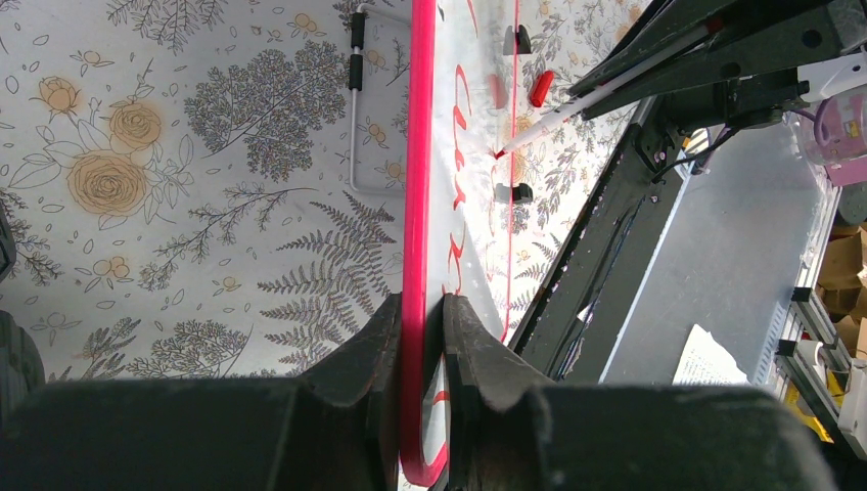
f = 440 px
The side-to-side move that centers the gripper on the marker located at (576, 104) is 83mm to the right.
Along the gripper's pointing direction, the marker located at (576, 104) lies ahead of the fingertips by 145mm.
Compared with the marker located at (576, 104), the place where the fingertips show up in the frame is lower.
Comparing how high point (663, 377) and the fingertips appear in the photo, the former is lower.
